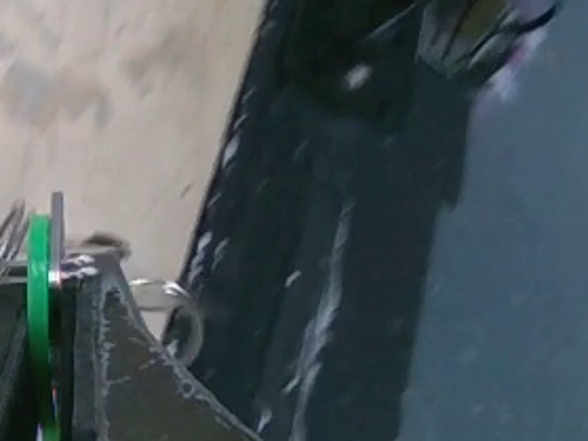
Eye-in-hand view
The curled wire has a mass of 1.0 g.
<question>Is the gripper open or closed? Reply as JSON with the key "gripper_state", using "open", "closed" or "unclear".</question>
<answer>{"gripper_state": "unclear"}</answer>
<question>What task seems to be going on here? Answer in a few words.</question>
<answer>Unclear from this view</answer>
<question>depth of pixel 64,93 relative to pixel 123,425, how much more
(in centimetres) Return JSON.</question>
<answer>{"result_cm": 26.5}</answer>
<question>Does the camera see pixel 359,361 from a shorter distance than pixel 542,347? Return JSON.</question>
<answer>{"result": true}</answer>
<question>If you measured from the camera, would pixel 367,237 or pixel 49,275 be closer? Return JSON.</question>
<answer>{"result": "pixel 49,275"}</answer>
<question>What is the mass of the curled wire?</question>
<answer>The curled wire has a mass of 1.0 g.</answer>
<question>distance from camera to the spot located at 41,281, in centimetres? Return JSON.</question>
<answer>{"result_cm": 12.4}</answer>
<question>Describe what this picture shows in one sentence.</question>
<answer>A blurry close view shows a worn grey metal part with a bright green strip and a curled wire at the lower left, a pale beige surface at the upper left, a dark band across the middle and a blue-grey surface on the right.</answer>
